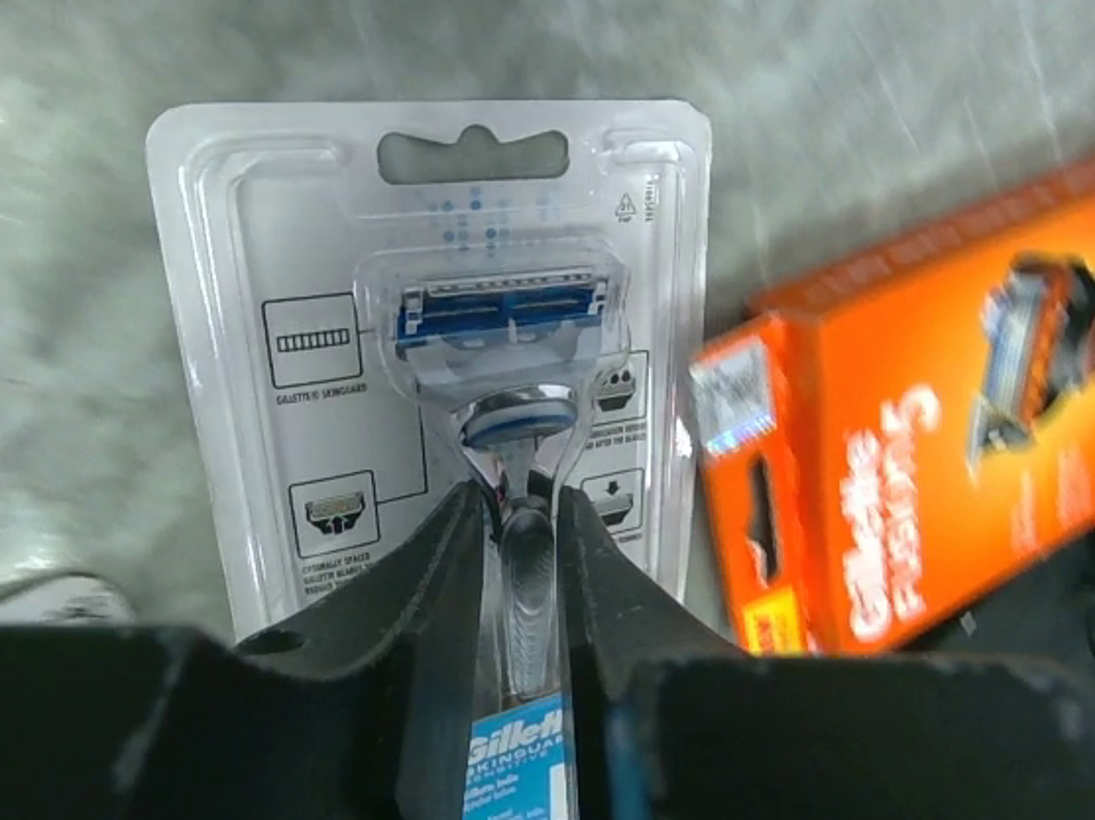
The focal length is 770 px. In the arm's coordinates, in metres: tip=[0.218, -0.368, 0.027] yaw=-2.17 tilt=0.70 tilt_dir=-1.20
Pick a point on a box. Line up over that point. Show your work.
Box: pixel (938, 406)
Spot straight below the gripper: (522, 502)
Offset right in the image ≈ 0.103 m
Offset up in the image ≈ 0.009 m
Image right, in the arm's axes = (cos(yaw), sin(yaw)) = (cos(-2.17), sin(-2.17)) = (-0.564, -0.826)
Image up, in the arm's axes = (-sin(yaw), cos(yaw)) = (0.826, -0.564)
Move = offset right × image right + offset up × image up = 0.103 × (-0.564, -0.826) + 0.009 × (0.826, -0.564) = (-0.051, -0.090) m
New position = tip + move = (0.218, -0.368) + (-0.051, -0.090) = (0.167, -0.458) m
Distance to move = √((-0.051)² + (-0.090)²) = 0.103 m
Lined up already (within 0.02 m)? 0.103 ≥ 0.02, so no
